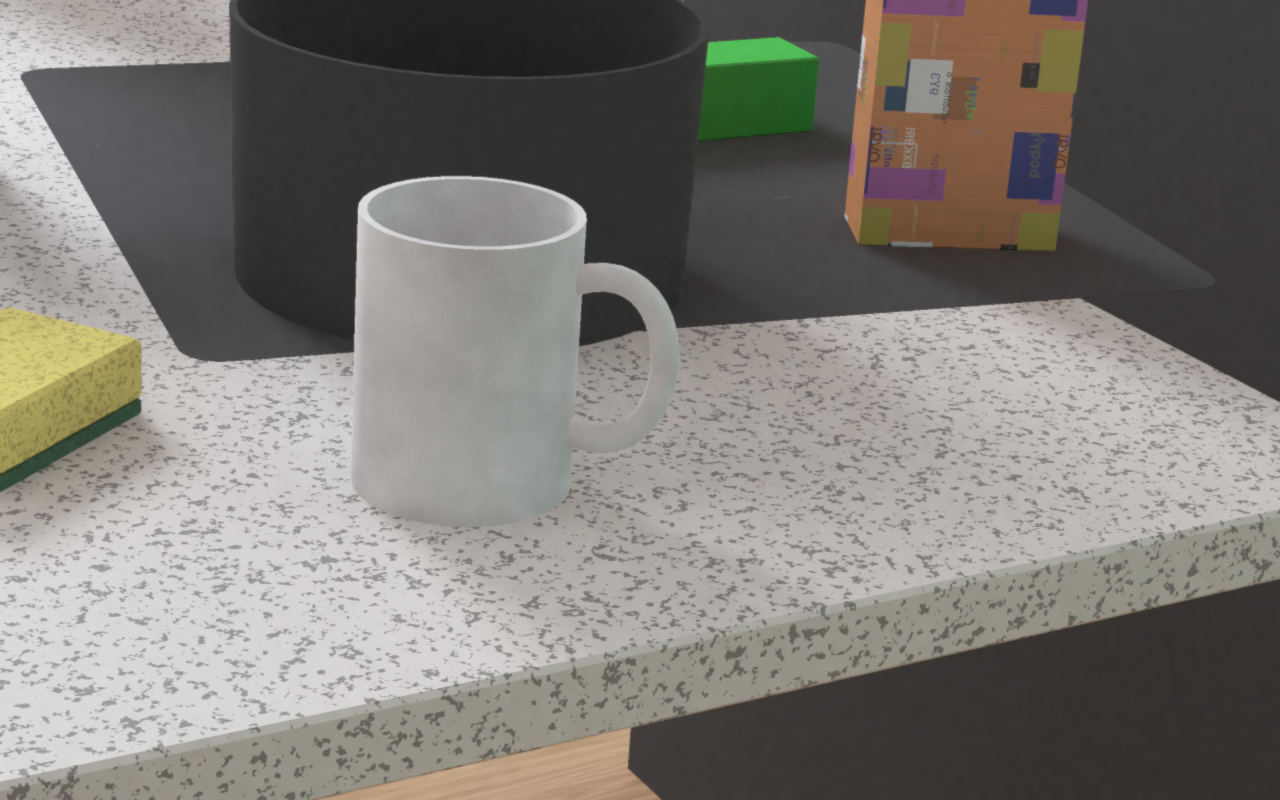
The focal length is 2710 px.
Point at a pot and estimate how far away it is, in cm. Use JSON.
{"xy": [460, 126], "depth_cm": 104.9}
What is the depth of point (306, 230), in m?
1.086
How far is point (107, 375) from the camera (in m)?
0.983
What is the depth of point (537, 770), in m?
2.323
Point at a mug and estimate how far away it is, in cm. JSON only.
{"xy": [482, 350], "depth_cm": 91.3}
